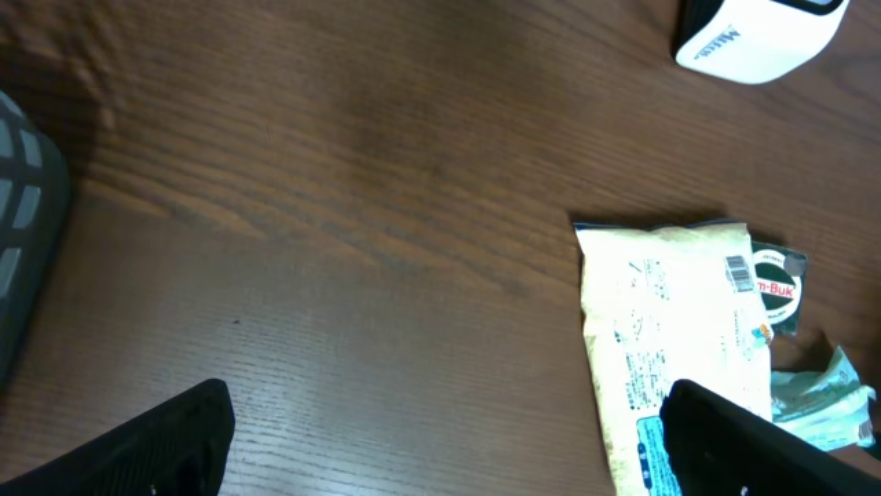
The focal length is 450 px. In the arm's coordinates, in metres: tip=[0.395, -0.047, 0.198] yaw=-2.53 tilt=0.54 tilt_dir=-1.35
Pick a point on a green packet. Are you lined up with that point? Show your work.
Green packet: pixel (781, 263)
Where the gripper would land: (372, 311)
Error right in the picture ≈ 0.301 m
Error up in the picture ≈ 0.033 m
Picture right, in the arm's axes = (cos(yaw), sin(yaw)) = (cos(-2.53), sin(-2.53)) = (-0.819, -0.574)
Picture up, in the arm's axes = (-sin(yaw), cos(yaw)) = (0.574, -0.819)
Move = error right * picture right + error up * picture up = 0.301 * (-0.819, -0.574) + 0.033 * (0.574, -0.819) = (-0.228, -0.200) m
Target = tip + move = (0.395, -0.047) + (-0.228, -0.200) = (0.167, -0.247) m
Distance to move = sqrt((-0.228)^2 + (-0.200)^2) = 0.303 m
Lined up (within 0.02 m)? 0.303 >= 0.02, so no
